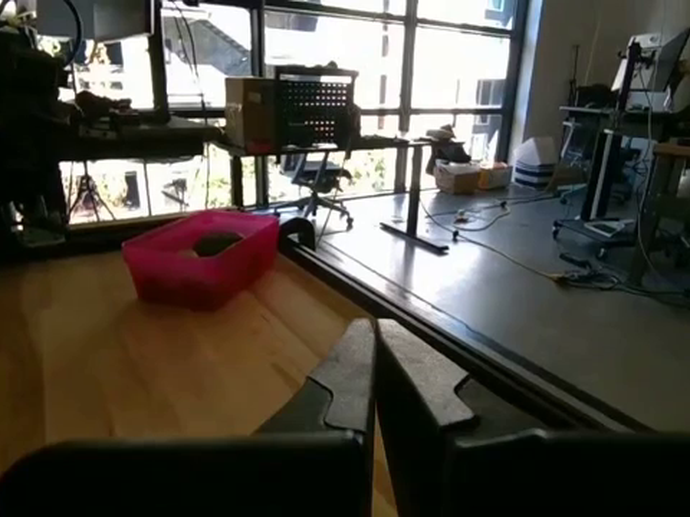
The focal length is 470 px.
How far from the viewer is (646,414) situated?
1736 mm

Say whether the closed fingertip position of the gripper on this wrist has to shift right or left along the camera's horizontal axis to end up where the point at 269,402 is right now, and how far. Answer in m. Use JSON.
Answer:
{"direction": "left", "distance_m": 0.069}

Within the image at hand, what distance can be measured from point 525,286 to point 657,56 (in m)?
1.81

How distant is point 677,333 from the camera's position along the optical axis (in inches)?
91.91

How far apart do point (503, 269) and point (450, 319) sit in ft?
2.91

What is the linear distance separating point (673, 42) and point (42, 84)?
3.73 meters

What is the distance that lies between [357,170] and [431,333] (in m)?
4.09

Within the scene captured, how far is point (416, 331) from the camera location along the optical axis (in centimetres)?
47.0

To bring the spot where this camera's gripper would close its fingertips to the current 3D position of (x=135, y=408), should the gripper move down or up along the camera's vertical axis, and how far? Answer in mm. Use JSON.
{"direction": "down", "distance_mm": 98}

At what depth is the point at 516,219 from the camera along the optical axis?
13.979 ft

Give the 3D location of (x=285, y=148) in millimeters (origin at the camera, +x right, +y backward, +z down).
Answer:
(-320, -2500, -588)

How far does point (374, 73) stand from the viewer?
452.3 cm

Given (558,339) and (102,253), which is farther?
(558,339)

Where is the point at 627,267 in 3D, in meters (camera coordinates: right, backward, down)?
(1.881, -3.132, 0.062)

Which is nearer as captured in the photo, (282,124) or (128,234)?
(128,234)

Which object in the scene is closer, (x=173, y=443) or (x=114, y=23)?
(x=173, y=443)

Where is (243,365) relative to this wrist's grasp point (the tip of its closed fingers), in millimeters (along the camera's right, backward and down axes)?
(-100, -312, 78)

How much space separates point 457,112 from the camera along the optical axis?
523.1cm

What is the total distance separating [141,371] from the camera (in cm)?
40.6

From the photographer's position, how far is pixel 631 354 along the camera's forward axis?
7.034 feet

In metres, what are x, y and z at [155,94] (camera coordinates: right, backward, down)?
(-0.585, -1.429, -0.509)

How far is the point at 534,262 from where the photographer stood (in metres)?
3.21

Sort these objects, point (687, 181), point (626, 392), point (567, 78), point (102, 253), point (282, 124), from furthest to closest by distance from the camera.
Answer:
point (567, 78)
point (687, 181)
point (282, 124)
point (626, 392)
point (102, 253)

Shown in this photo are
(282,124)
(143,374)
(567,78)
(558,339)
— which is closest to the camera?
(143,374)

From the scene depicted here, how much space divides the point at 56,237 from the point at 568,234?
387.1cm

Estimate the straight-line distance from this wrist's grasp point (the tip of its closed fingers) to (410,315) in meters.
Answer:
0.39

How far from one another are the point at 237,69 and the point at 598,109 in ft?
11.66
